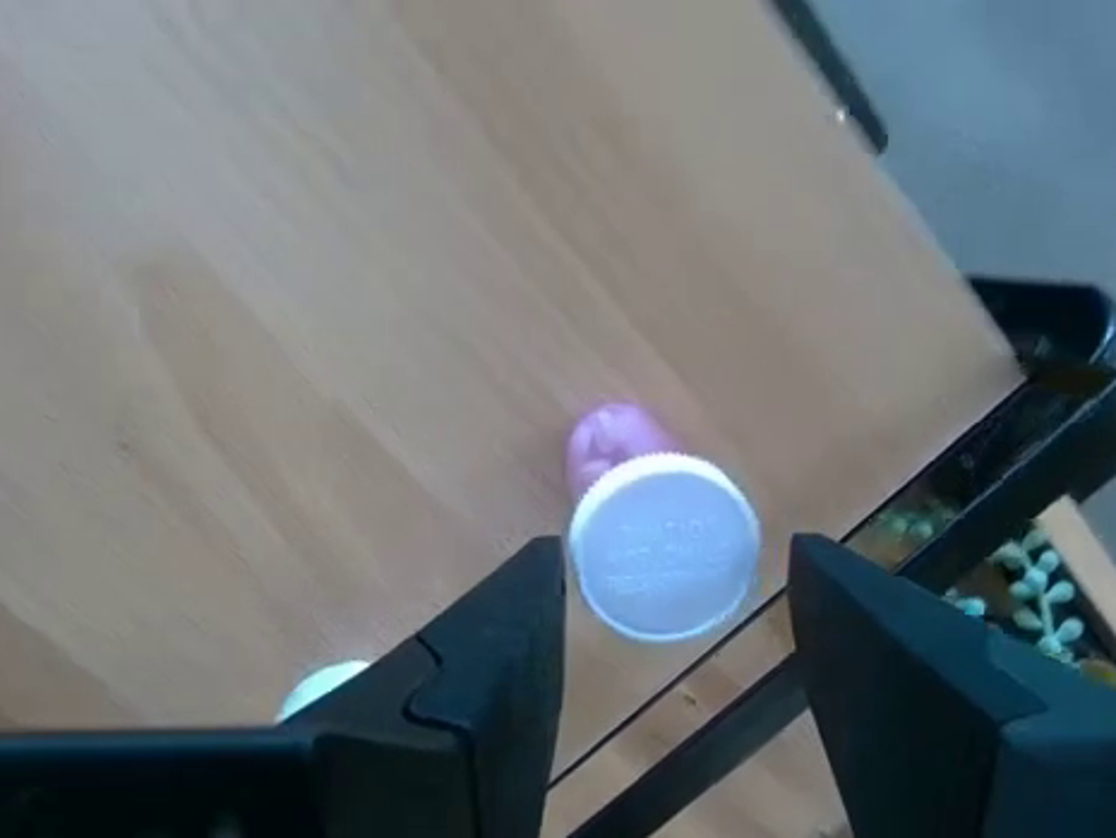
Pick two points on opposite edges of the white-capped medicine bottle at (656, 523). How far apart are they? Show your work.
Real size ≈ 2.5 cm
Opposite edges: (570, 523), (757, 523)
Size in pixels = 757 - 570 = 187 px
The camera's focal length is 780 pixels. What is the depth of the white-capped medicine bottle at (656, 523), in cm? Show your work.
Distance = focal length · real size / size in pixels = 780 · 2.5 / 187 = 10.4 cm
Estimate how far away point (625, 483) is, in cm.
10.3
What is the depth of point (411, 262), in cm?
15.3
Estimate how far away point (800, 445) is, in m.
0.171
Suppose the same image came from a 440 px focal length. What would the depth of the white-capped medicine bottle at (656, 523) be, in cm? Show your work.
Distance = focal length · real size / size in pixels = 440 · 2.5 / 187 = 5.9 cm
